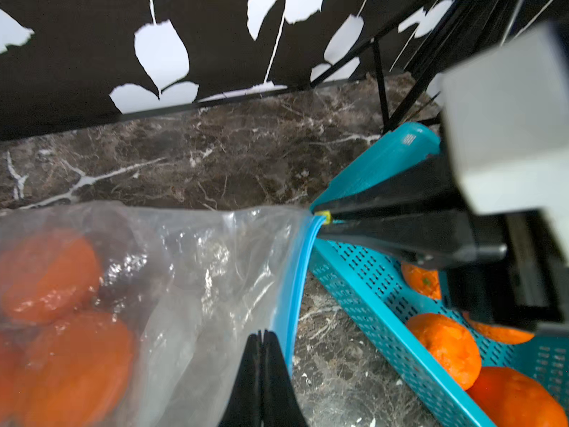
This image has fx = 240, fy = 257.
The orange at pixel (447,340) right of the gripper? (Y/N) Y
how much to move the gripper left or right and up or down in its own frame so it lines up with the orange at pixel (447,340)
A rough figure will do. The gripper should go 20 cm right and 14 cm down.
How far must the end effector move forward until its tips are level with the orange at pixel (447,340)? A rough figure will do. The orange at pixel (447,340): 10 cm.
